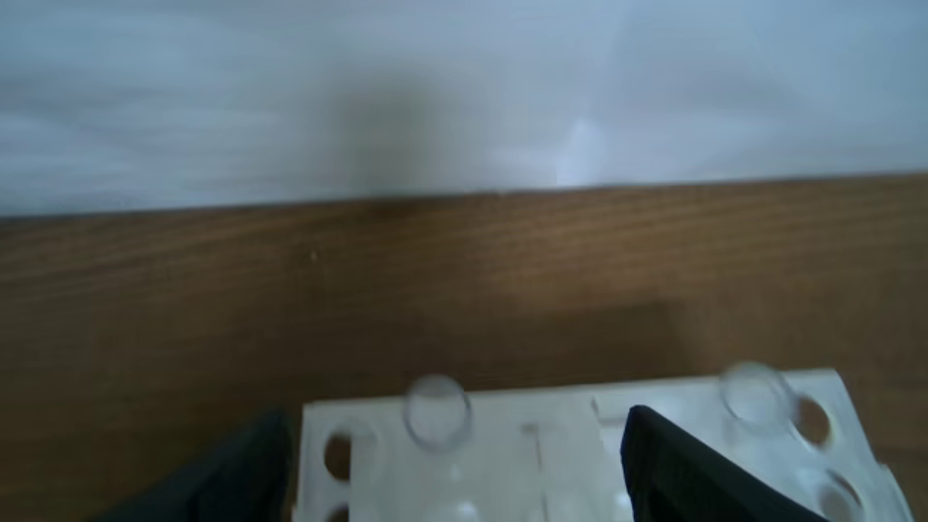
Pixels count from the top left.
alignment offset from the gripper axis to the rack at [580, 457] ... right by 1.5 inches / down by 1.8 inches
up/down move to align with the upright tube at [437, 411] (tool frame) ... down by 1.4 inches
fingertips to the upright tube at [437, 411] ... 2.2 inches
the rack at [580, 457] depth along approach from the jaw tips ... 1.4 inches
